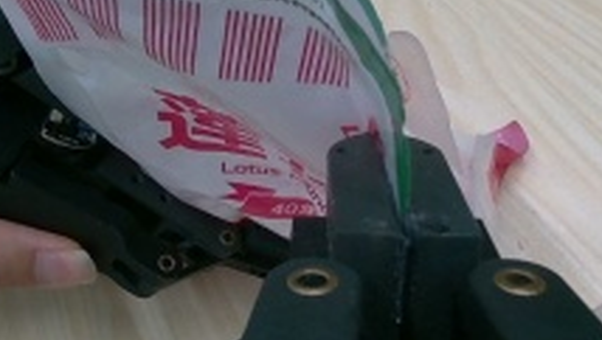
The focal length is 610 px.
The camera is separated from the plastic bag at (x=195, y=21) by nine centimetres.
In this image, the depth of the spot at (x=150, y=237) is roughly nineteen centimetres.
The camera sees the spot at (x=457, y=91) at a depth of twenty-seven centimetres.
